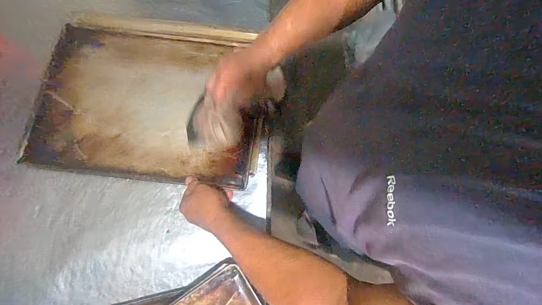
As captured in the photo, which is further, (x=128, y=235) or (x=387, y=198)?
(x=128, y=235)

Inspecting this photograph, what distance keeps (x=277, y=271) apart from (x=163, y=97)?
43.0 cm

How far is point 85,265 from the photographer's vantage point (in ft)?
1.603

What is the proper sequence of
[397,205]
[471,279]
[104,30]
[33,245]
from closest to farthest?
[471,279], [397,205], [33,245], [104,30]

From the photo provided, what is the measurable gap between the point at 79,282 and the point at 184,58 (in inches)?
19.01

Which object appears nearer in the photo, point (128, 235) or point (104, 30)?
point (128, 235)

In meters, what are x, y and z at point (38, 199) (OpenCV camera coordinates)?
(-0.449, 0.090, 0.517)

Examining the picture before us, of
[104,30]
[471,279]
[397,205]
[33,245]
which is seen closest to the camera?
[471,279]

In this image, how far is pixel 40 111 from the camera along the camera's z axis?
1.801 feet

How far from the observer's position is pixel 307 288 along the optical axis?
30.4 cm

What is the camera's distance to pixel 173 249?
1.637 feet

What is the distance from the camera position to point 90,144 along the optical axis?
536 mm

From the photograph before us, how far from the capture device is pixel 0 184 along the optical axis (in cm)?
52.2

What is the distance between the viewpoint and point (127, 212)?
0.516 m

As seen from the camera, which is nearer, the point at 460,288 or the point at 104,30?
the point at 460,288

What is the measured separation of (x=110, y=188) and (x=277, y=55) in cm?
41.7

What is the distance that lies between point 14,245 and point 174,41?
50.3 centimetres

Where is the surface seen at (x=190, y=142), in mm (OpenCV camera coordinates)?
(-164, -19, 536)

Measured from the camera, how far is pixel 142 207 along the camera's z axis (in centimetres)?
51.9

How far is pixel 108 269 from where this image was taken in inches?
19.19

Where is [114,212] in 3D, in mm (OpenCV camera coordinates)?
(-302, 117, 514)

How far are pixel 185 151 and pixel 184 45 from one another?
9.77 inches

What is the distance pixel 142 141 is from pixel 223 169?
17.6 cm
